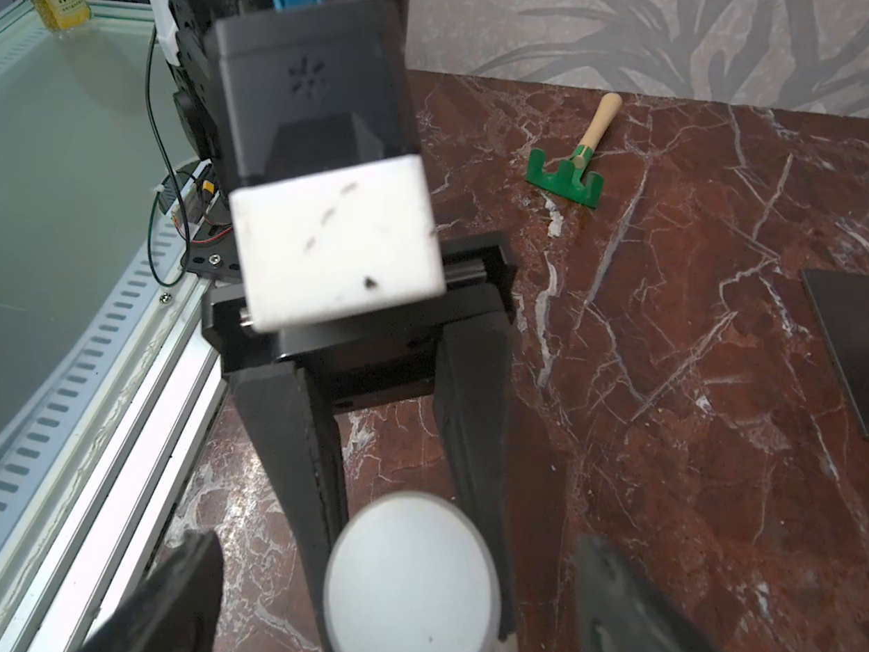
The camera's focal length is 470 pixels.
To line the gripper up with the white cap at <411, 595>, it needs to move 0.3 cm right.
